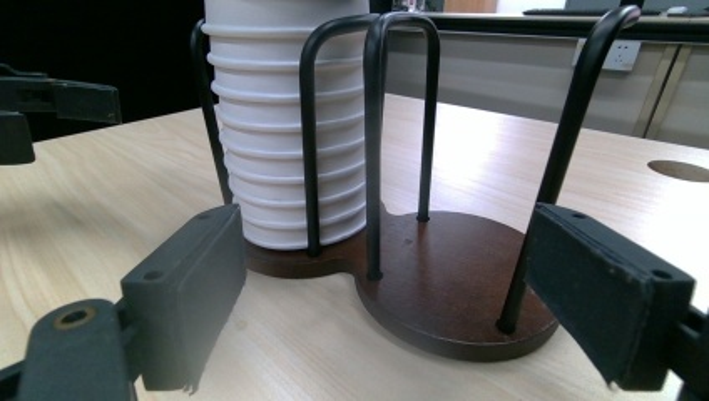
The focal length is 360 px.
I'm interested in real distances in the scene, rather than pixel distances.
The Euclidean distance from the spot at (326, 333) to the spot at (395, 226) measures 83 mm.
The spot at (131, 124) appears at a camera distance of 462 mm.
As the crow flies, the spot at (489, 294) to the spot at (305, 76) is 131 mm.
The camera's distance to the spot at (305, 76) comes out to 150 mm.
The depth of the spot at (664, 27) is 1024 mm.
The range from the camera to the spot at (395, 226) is 226 mm.
